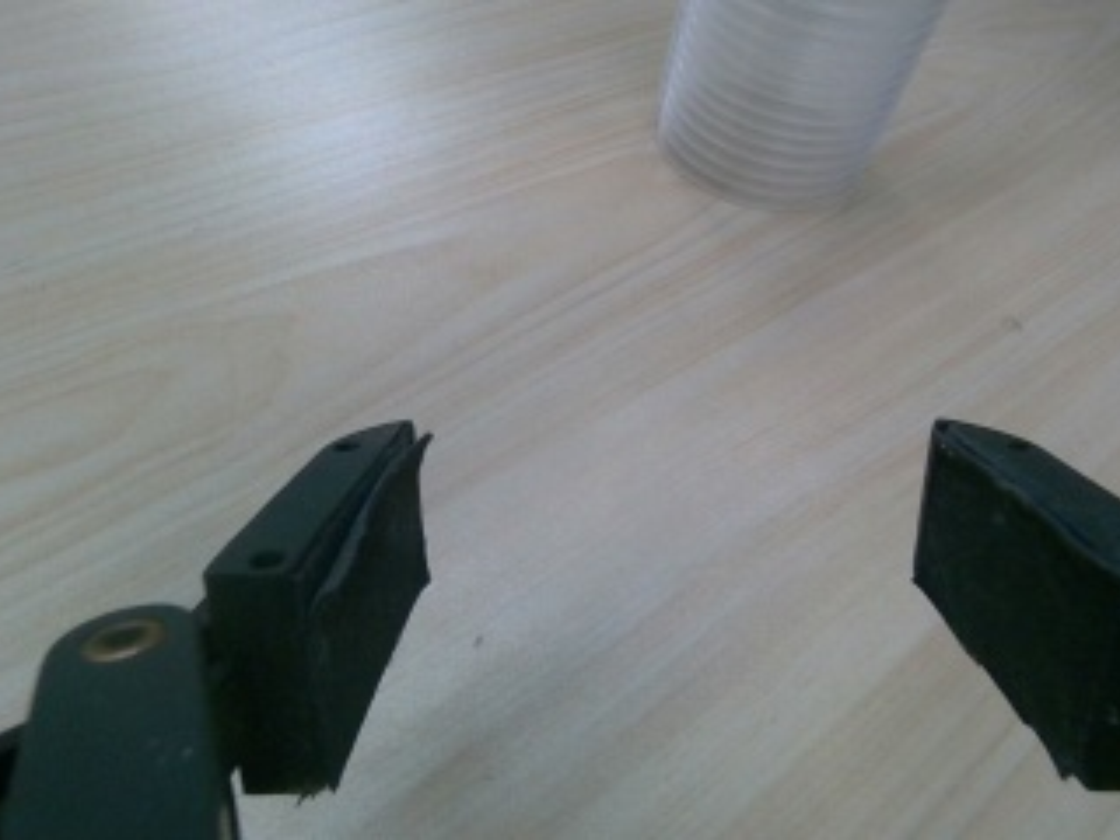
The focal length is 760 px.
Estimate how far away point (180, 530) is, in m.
0.153
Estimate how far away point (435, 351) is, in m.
0.186
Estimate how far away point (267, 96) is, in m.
0.231
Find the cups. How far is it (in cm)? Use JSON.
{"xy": [792, 89], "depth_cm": 20.6}
